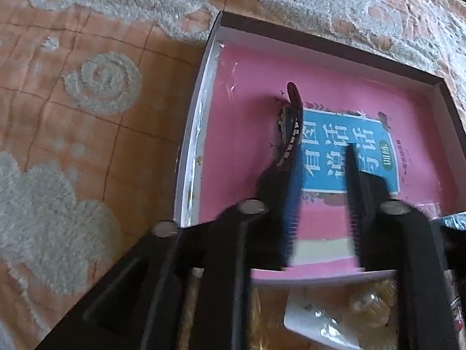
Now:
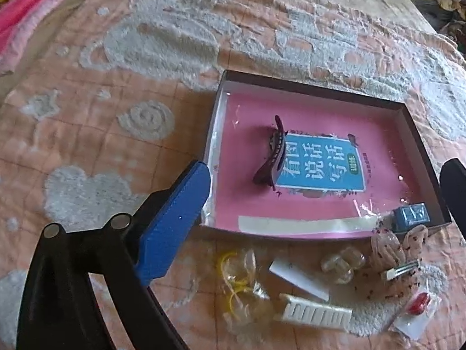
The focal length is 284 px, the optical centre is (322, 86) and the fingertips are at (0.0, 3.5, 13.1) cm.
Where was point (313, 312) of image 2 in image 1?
out of view
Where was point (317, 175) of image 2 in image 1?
[342, 172]
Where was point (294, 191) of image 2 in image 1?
[313, 197]
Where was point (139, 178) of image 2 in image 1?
[86, 175]
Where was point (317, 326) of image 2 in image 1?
out of view
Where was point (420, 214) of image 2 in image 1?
[462, 226]
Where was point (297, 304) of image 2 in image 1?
out of view
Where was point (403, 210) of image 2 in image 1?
[446, 221]
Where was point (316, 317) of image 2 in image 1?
out of view
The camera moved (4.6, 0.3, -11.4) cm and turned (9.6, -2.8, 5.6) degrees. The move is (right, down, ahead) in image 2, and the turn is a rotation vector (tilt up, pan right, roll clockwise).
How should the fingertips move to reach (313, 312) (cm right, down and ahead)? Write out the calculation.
In image 1: out of view, so can't triangulate
Estimated depth ≈ 19.4 cm
Right of the camera ≈ -0.8 cm
Down from the camera ≈ 20.2 cm
Offset = (right, down, depth) - fingertips = (-0.8, 20.2, 19.4) - (0.0, 3.5, 13.1) = (-0.8, 16.7, 6.3) cm
If I closed now, would that point be between the fingertips? no
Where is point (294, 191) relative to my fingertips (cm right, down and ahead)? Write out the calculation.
In image 1: (313, 197)
Lens distortion: small
With the camera's turn undone = (313, 197) rotated by (-9.6, 2.8, -5.6) degrees = (341, 256)
Shift in y = 256 - 191 = 65 px
Pixels from centre = 256 - 86 = 170 px
Depth = (focal length × move down - pixels from centre × move ahead) / shift = (284 × 0.3 - 170 × (-11.4)) / 65 = (85.2 - (-1938)) / 65 = 2023.2 / 65 = 31.1 cm
Right of the camera ≈ -3.2 cm
Down from the camera ≈ 12.2 cm
Offset = (right, down, depth) - fingertips = (-3.2, 12.2, 31.1) - (0.0, 3.5, 13.1) = (-3.2, 8.7, 18.0) cm
If I closed now, would that point be between the fingertips? no
